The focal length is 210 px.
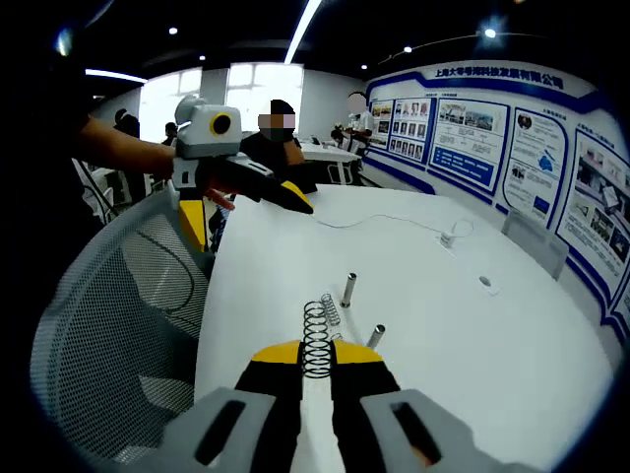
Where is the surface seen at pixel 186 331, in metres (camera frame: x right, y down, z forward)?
(-0.209, 0.138, 0.259)

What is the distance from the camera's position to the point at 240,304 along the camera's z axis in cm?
28.5

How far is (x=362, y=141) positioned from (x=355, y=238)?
249.8 cm

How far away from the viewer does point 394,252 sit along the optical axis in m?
0.46

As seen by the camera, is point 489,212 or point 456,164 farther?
point 456,164

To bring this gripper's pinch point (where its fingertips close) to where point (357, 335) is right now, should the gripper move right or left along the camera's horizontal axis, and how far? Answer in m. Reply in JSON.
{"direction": "right", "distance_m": 0.050}

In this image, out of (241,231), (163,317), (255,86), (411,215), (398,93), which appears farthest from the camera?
(255,86)

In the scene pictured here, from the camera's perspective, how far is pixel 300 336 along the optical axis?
25.3 cm

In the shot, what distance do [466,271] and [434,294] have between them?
0.17m

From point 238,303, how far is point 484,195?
2.52 metres

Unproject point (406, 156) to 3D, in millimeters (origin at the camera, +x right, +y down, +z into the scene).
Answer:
(1461, -1473, 3033)

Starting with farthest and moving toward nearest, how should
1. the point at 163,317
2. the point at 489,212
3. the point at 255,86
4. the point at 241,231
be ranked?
the point at 255,86 → the point at 489,212 → the point at 241,231 → the point at 163,317

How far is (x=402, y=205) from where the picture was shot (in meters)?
0.79

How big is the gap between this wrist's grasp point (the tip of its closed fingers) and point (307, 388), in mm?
120

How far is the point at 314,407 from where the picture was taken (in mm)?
171

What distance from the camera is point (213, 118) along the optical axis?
0.568 ft

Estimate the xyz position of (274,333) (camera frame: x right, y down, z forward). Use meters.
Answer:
(-0.059, 0.118, 0.252)

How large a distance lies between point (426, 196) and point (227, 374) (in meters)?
1.15

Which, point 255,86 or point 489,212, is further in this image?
point 255,86

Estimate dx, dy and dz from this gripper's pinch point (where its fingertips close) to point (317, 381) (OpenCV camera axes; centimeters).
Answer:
(-0.5, 9.5, 7.4)

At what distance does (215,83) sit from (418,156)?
14.608 ft

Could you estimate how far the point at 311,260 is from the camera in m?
0.40

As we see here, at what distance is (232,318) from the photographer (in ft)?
0.85

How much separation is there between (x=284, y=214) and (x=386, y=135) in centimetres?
381.5

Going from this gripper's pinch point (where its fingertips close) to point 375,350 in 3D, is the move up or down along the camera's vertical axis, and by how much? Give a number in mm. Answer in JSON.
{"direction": "down", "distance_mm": 79}

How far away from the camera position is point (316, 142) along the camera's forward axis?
322.8cm

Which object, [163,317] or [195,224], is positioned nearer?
[195,224]
